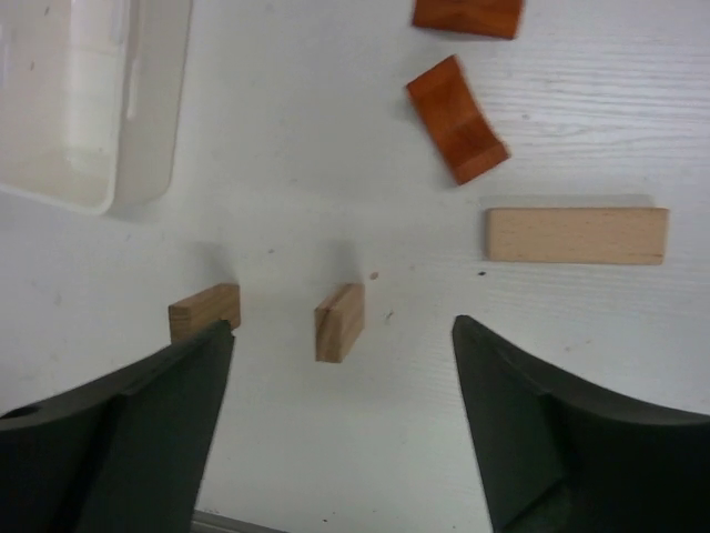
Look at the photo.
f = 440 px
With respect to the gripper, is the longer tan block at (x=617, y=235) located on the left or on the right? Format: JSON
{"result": "right"}
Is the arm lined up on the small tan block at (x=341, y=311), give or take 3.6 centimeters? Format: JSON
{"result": false}
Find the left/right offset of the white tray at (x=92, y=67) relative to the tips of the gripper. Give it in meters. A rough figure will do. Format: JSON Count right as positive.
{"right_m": -0.17}
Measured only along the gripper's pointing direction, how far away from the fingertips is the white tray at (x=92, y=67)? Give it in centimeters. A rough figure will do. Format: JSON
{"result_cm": 21}
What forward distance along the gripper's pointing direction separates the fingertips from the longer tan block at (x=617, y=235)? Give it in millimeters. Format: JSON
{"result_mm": 79}
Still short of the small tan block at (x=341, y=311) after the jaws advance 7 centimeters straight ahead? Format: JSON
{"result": false}
